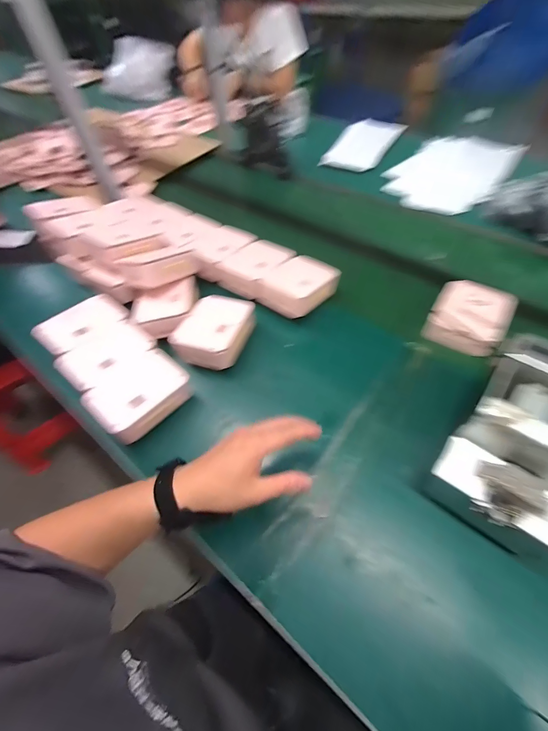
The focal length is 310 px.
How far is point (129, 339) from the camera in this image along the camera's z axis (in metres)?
0.533

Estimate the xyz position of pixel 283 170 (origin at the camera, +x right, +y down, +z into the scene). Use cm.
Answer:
(2.9, -61.0, 97.1)

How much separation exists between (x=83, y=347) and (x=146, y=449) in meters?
0.209

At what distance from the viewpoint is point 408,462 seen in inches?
17.48

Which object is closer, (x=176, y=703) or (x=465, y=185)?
(x=176, y=703)

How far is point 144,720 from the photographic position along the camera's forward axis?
8.79 inches

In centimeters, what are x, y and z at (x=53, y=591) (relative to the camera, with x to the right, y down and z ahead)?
(-19.7, 20.1, 27.6)

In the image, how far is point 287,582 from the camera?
0.370m

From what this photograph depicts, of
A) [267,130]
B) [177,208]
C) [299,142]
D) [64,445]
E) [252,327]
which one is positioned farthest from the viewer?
[64,445]

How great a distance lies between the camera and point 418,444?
0.448 metres

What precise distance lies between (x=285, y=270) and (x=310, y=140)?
80.1 cm

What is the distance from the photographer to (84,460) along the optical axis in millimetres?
1472

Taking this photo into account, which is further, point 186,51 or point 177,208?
point 186,51

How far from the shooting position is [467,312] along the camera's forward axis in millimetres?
532

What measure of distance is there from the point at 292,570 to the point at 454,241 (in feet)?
2.668

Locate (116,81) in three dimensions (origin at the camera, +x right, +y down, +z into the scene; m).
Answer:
(-0.689, -1.243, 1.358)

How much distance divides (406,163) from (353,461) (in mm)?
886

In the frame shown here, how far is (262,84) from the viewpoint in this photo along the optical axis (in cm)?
127.4

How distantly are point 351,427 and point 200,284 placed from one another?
41.4 centimetres

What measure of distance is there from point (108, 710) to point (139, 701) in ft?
0.110

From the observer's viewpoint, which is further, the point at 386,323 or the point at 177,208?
the point at 177,208

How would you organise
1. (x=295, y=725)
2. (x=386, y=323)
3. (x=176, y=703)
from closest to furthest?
(x=176, y=703), (x=295, y=725), (x=386, y=323)

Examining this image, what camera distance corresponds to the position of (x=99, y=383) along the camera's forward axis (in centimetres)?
48.5
